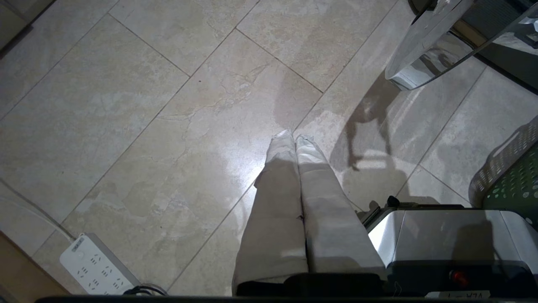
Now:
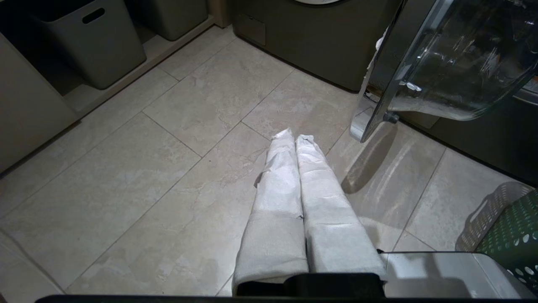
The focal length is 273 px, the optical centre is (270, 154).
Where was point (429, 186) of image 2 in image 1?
[456, 115]
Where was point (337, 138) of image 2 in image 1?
[354, 52]
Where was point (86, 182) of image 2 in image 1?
[57, 108]
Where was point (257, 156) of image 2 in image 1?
[256, 75]
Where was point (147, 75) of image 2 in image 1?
out of view
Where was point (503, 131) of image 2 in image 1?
out of view
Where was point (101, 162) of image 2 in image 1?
[70, 82]
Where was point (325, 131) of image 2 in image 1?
[340, 43]
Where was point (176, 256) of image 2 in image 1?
[171, 190]
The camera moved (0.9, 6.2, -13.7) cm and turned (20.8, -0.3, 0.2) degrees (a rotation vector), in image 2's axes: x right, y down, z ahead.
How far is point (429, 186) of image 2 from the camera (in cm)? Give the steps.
Match in image 1: (456, 115)
Lens distortion: small
With the camera's turn undone = (456, 115) rotated by (-20.8, 0.3, -0.2) degrees = (461, 215)
Disparity in x = 461 - 429 = 32 px
Pixels from centre = 461 - 270 = 191 px
Depth = (focal length * move right - pixels from centre * move ahead) / disparity = (273 * 0.9 - 191 * (-13.7)) / 32 = (245.7 - (-2616.7)) / 32 = 2862.4 / 32 = 89.5 cm
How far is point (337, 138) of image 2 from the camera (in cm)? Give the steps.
Match in image 1: (354, 52)
Lens distortion: small
With the camera's turn undone = (354, 52) rotated by (-20.8, 0.3, -0.2) degrees = (350, 155)
Disparity in y = 155 - 138 = 17 px
Pixels from centre = 155 - 154 = 1 px
Depth = (focal length * move down - pixels from centre * move ahead) / disparity = (273 * 6.2 - 1 * (-13.7)) / 17 = (1692.6 - (-13.7)) / 17 = 1706.3 / 17 = 100.4 cm
